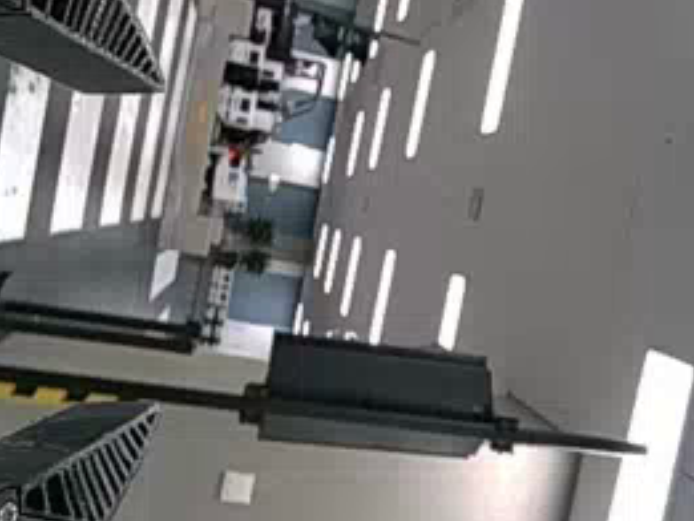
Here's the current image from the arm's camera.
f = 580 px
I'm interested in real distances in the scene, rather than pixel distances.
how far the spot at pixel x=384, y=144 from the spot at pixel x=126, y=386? 6.72 meters.
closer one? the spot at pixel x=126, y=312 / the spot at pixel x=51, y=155 The spot at pixel x=51, y=155.
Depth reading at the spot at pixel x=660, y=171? 2.37 meters.
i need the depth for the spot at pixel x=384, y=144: 7.92 meters.
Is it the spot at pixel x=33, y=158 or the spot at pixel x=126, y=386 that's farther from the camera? The spot at pixel x=33, y=158.
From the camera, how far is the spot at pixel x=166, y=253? 6.55 meters.
